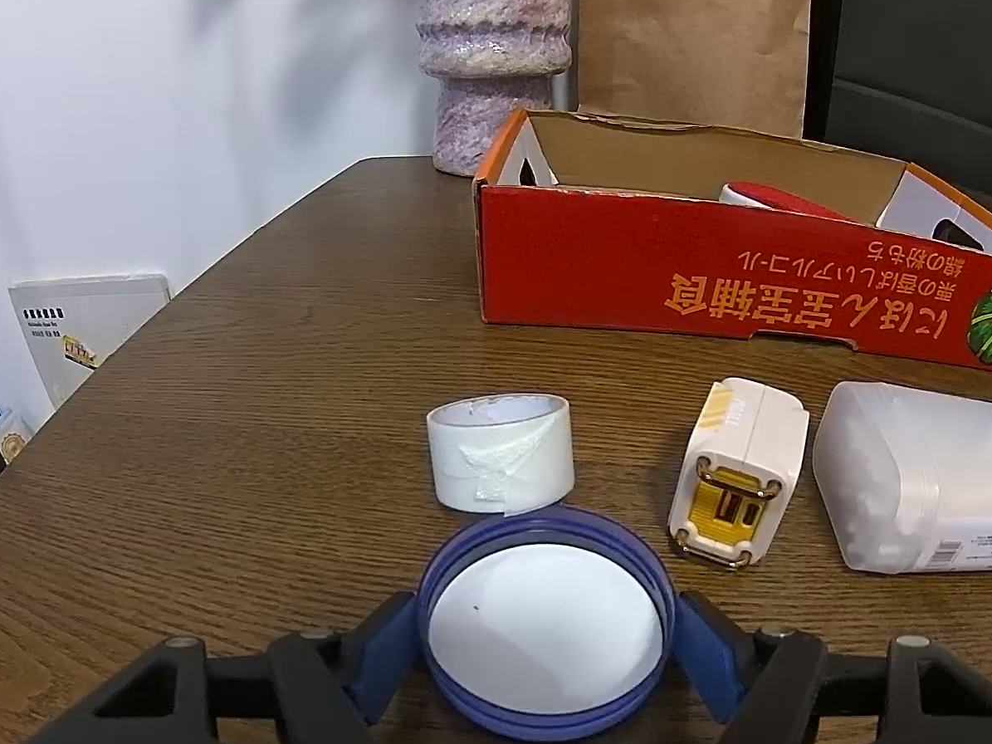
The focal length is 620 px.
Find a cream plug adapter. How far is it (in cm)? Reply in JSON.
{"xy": [739, 470], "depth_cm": 16.3}
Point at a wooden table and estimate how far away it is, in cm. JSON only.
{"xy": [237, 413], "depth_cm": 23.6}
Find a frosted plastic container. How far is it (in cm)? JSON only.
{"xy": [935, 477], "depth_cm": 16.0}
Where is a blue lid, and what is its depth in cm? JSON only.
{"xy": [544, 629], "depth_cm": 14.9}
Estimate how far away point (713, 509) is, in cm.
17.7
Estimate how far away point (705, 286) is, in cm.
27.2
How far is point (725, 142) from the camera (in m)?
0.42
